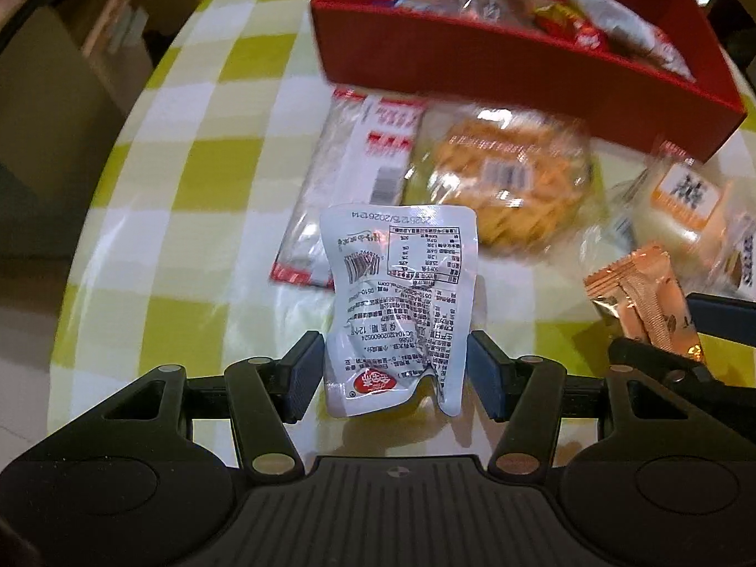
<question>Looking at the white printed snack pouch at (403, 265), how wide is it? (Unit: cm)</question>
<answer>About 5.2 centimeters.</answer>
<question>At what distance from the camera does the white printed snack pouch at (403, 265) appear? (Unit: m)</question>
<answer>About 0.157 meters.</answer>
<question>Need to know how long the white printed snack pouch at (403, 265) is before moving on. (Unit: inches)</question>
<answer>About 3.0 inches.</answer>
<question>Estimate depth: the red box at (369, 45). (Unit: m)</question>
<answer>About 0.231 meters.</answer>
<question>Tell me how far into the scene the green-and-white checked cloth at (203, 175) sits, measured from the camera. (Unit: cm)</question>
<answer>About 24.3 centimeters.</answer>
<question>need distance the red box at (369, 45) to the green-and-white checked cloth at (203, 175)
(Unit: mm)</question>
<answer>About 133 millimeters.</answer>
